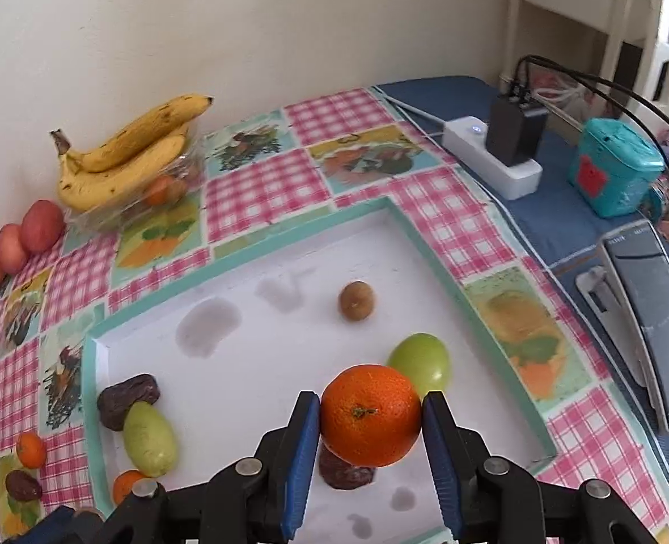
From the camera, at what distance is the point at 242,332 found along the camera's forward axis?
0.25 metres

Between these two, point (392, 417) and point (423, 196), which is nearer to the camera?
point (392, 417)

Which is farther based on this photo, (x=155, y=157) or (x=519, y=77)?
(x=155, y=157)

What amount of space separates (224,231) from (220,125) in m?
0.24

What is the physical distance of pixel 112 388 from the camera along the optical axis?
0.682 ft

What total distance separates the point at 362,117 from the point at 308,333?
0.30 metres

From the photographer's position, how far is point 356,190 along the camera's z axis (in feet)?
1.04

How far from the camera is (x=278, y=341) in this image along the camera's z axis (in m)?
0.24

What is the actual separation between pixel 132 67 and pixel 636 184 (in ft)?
1.97

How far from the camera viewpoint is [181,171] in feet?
1.09

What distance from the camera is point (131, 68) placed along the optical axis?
0.35 meters

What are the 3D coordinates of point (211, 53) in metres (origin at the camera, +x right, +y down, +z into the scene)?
(-0.171, -0.298, 0.381)

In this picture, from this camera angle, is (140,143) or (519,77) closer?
(519,77)

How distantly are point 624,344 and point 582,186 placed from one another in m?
0.18

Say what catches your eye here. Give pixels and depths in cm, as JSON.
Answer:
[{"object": "power strip", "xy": [491, 163], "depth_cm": 29.9}, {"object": "orange", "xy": [371, 414], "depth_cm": 10.5}]

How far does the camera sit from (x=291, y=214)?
31.2 cm

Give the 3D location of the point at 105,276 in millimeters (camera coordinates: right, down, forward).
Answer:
(-244, -3, 312)

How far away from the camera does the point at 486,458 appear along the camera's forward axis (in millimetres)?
72
